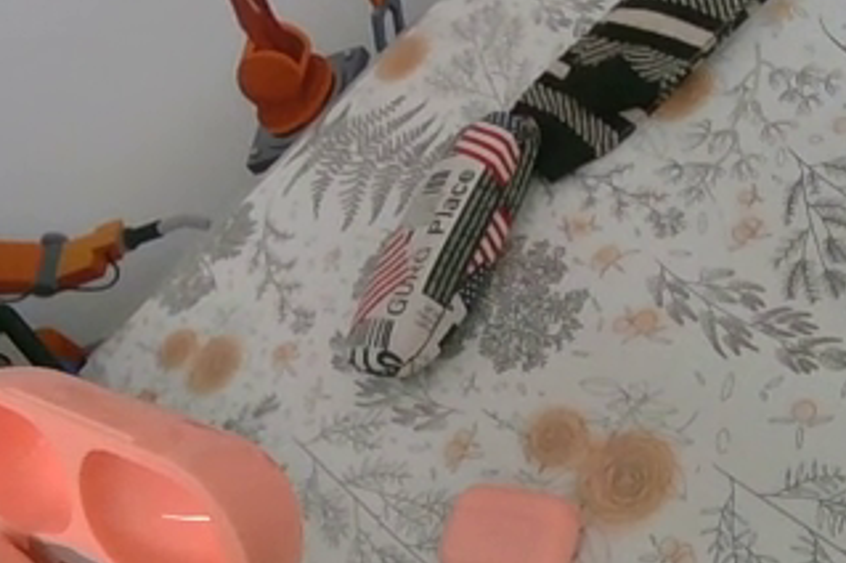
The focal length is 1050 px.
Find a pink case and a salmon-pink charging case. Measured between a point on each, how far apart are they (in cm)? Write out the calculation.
Pink case: at (507, 540), depth ≈ 43.0 cm
Salmon-pink charging case: at (155, 500), depth ≈ 11.1 cm
Offset across the image ≈ 8.5 cm
Depth offset = 43.0 - 11.1 = 31.9 cm
Distance = sqrt(offset across the image^2 + depth offset^2) = sqrt(8.5^2 + 31.9^2) = 33.0 cm
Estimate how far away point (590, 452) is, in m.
0.458
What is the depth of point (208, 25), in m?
0.716
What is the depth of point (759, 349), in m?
0.443
